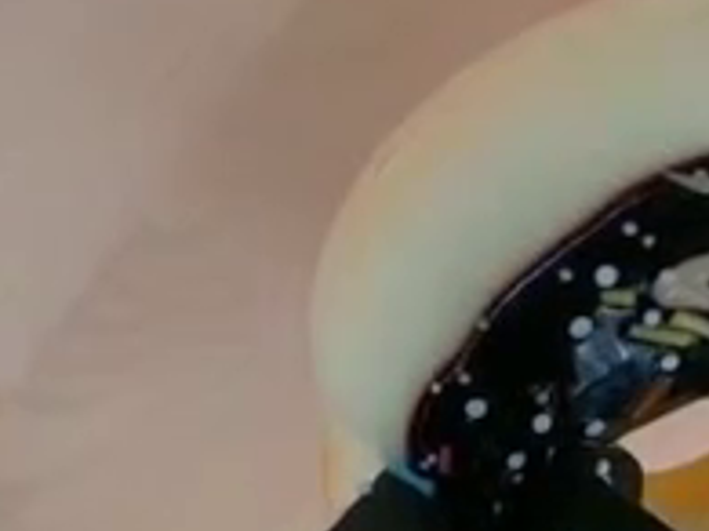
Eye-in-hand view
### Depth reading at the spot at 594,380? Give it in cm. Roughly is fine.
9 cm

### Where along the depth axis is the spot at 681,238, counting from the camera? Give it in cm. Roughly is fine.
9 cm

### Along the viewing direction, how far away is the spot at 78,321? Give it in cm. Roughly is fine.
17 cm

### Order the spot at 470,445 and the spot at 172,27 by distance to the camera: which is closest?
The spot at 470,445

### I want to know how far the spot at 292,289 is from the camera. Give it in cm. Roughly is fine.
17 cm

### How far off is the spot at 12,336 from whoever took this picture? Give it in cm. Roughly is fine.
17 cm

